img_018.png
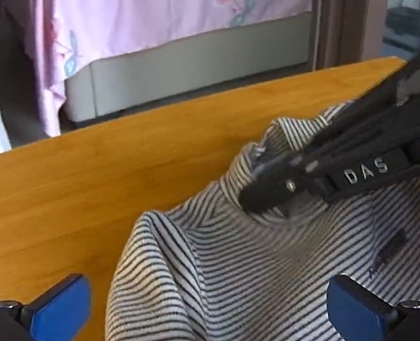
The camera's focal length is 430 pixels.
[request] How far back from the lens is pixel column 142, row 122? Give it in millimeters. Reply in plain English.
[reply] Around 369 mm.
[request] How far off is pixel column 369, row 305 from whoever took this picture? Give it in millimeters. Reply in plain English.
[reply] The depth is 108 mm.
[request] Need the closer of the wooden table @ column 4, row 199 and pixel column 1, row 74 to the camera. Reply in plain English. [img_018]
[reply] The closer one is the wooden table @ column 4, row 199.
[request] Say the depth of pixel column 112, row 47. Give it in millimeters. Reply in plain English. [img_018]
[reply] The camera is 1157 mm from pixel column 112, row 47.
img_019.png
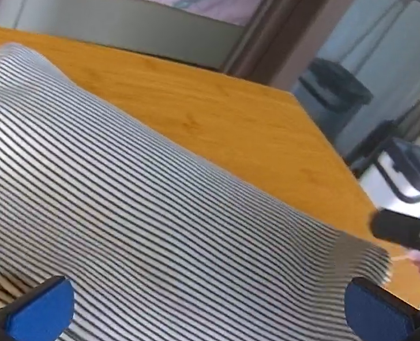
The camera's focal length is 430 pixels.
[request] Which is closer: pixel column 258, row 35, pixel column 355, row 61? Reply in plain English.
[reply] Pixel column 258, row 35 is the nearer one.
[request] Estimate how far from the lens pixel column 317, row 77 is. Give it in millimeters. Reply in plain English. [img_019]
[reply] About 1321 mm.
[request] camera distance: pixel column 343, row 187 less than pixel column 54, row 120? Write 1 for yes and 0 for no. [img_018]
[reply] 1
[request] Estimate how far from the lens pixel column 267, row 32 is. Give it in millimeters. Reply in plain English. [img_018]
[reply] Approximately 1429 mm.
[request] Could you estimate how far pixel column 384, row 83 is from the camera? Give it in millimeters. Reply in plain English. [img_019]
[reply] 1456 mm or so.
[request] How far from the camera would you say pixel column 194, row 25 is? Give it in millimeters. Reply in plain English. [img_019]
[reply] It's roughly 1420 mm from the lens.
